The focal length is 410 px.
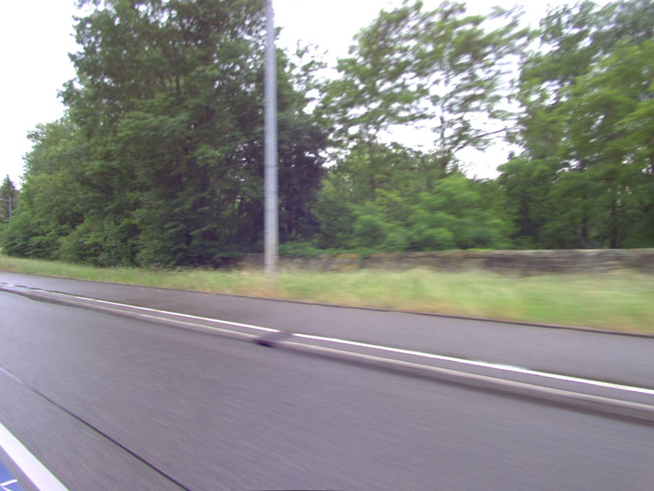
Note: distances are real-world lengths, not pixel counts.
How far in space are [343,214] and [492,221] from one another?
8967 mm

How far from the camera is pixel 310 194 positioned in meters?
20.5

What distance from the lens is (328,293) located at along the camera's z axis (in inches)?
393

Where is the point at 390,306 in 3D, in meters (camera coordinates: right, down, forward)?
(1.29, 1.21, 8.49)

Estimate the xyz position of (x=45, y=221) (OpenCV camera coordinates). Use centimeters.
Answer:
(-2494, -205, 3442)

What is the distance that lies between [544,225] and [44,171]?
44.7m

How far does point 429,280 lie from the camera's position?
32.4 feet

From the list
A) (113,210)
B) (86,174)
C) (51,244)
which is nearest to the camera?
(113,210)

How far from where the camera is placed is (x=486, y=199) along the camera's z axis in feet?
56.8

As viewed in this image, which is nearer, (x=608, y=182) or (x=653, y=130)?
(x=653, y=130)

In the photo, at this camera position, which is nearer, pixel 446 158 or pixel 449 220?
pixel 449 220

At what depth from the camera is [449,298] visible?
8.47m

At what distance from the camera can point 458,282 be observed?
9.84 metres

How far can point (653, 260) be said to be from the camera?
10001 millimetres

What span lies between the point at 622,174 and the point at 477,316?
48.0 ft

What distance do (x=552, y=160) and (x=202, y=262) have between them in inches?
792

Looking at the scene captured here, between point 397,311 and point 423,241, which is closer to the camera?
point 397,311

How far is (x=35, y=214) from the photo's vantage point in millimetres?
41933

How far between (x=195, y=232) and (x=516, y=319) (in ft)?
45.3

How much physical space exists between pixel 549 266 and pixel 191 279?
35.1 ft

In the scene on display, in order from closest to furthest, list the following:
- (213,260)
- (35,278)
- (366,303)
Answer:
1. (366,303)
2. (213,260)
3. (35,278)

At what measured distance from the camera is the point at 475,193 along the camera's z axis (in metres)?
14.9

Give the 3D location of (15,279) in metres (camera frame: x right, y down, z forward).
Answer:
(-16.31, 1.74, 20.25)
